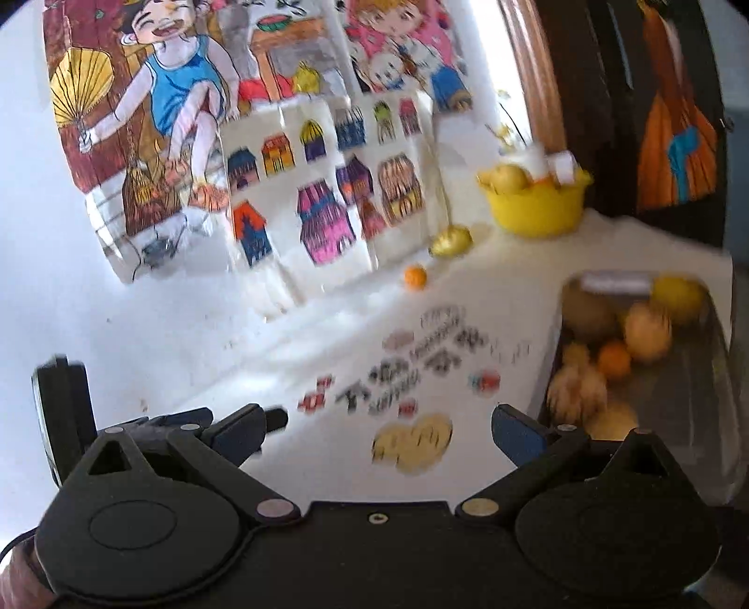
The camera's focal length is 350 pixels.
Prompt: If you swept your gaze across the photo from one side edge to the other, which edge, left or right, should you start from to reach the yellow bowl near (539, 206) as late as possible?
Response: left

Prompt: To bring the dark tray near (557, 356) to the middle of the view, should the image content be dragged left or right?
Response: left

